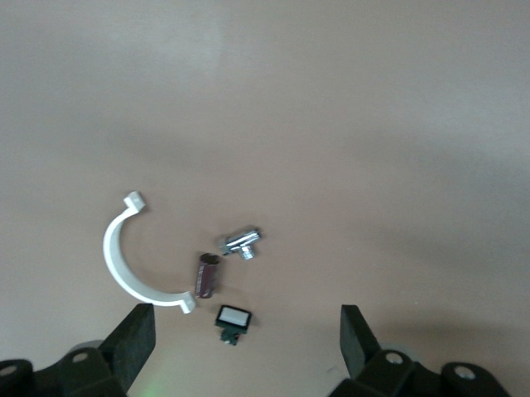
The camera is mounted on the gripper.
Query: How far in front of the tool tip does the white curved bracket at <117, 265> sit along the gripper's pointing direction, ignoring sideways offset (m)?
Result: 0.321 metres.
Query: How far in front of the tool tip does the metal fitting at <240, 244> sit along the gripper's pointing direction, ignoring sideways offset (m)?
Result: 0.280 metres.
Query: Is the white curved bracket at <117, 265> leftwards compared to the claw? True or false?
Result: True.
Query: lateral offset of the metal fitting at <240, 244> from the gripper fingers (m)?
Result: 0.028 metres to the left.
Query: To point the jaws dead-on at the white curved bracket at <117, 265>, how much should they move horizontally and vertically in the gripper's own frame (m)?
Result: 0.221 metres to the left, 0.063 metres down.
